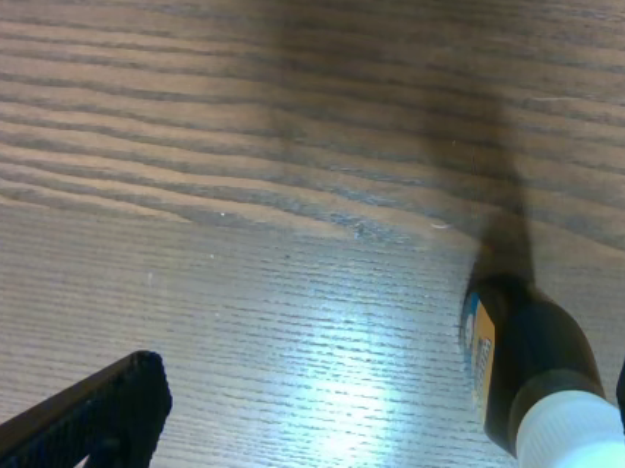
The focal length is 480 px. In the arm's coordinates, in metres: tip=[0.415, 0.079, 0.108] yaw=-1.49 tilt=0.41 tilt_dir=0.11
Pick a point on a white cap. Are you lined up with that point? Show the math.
White cap: at (571, 432)
Spot straight below the gripper: (382, 268)
Gap right in the picture ~ 0.044 m
Gap up in the picture ~ -0.018 m
Picture right, in the arm's axes = (cos(yaw), sin(yaw)) = (cos(-1.49), sin(-1.49)) = (0.081, -0.997)
Picture up, in the arm's axes = (-sin(yaw), cos(yaw)) = (0.997, 0.081)
Move = gap right * picture right + gap up * picture up = 0.044 * (0.081, -0.997) + (-0.018) * (0.997, 0.081) = (-0.014, -0.045) m
Goal = tip + move = (0.415, 0.079) + (-0.014, -0.045) = (0.401, 0.034) m
Length of the move = sqrt((-0.014)**2 + (-0.045)**2) = 0.047 m
Lined up (within 0.02 m)? 0.047 >= 0.02, so no
